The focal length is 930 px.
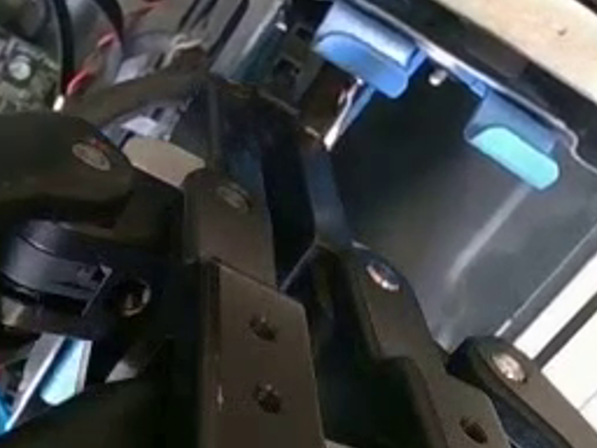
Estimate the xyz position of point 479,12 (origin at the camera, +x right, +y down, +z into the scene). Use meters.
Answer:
(0.026, -0.031, 0.137)

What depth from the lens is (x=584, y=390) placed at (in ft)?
1.27

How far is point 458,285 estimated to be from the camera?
20.5 centimetres

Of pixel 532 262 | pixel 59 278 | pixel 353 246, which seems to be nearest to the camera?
pixel 59 278

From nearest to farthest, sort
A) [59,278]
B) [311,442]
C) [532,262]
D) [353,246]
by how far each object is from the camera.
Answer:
[311,442] < [59,278] < [353,246] < [532,262]

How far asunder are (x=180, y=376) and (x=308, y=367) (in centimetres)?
1.4

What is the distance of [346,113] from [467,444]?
8.4 cm

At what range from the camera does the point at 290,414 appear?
8.6cm

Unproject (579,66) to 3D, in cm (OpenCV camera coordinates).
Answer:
(4.2, -2.4, 14.2)

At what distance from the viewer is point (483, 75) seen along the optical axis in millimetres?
156

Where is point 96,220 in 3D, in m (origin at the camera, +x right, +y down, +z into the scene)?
(-0.023, 0.000, 0.106)

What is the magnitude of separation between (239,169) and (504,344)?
0.04 metres

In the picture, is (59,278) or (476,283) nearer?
(59,278)

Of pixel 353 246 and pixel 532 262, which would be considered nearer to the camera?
pixel 353 246

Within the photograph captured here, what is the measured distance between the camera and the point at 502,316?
0.18m

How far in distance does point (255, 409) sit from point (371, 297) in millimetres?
43

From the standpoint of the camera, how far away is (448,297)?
0.20 metres

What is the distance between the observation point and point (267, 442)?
0.08 metres

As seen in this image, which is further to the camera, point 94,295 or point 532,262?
point 532,262

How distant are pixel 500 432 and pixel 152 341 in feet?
0.13

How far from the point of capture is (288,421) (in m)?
0.09

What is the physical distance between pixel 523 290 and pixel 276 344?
9.5 cm

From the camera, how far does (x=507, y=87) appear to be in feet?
0.52
